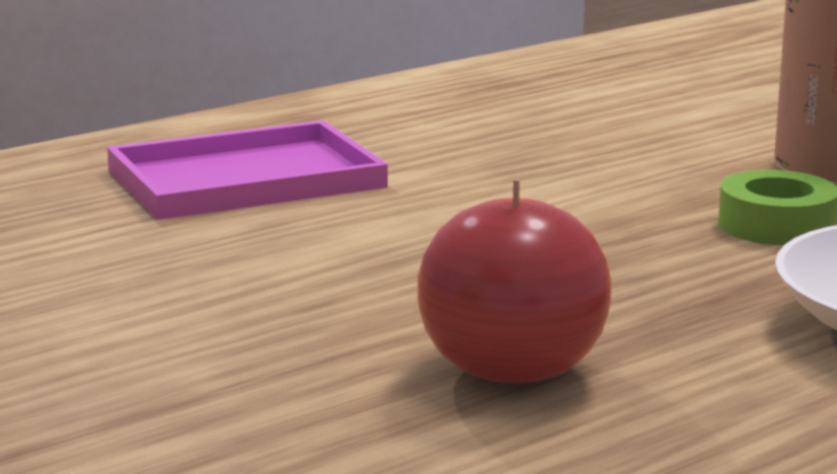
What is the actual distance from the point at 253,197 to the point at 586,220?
0.16 m

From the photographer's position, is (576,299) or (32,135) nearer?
(576,299)

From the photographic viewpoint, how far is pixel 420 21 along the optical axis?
56.70 inches

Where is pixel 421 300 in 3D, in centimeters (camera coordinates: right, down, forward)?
(0.1, 2.4, 68.3)

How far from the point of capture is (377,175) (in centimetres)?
91.3

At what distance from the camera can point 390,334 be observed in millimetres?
740

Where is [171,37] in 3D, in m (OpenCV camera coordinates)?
(-0.176, -0.142, 1.300)

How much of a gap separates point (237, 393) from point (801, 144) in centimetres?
36.5

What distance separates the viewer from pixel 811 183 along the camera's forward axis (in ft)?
2.84

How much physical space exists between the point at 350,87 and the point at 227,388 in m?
0.44

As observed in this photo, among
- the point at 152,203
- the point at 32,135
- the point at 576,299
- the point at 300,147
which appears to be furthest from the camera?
the point at 32,135

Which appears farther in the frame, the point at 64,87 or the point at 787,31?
the point at 64,87

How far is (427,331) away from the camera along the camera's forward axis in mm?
687

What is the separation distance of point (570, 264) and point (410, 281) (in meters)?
0.14

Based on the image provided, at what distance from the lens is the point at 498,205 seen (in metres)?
0.68

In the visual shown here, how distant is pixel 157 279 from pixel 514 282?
20.4cm

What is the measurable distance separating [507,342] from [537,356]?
0.043ft

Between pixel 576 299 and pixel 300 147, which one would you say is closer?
pixel 576 299

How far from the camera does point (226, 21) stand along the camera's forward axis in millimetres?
1326

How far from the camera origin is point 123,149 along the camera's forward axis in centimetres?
93.9

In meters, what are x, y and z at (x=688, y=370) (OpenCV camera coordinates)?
(0.104, 0.052, 0.707)

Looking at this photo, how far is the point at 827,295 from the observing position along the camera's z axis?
0.76 m

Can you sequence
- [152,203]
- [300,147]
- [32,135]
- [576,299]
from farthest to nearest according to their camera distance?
[32,135]
[300,147]
[152,203]
[576,299]
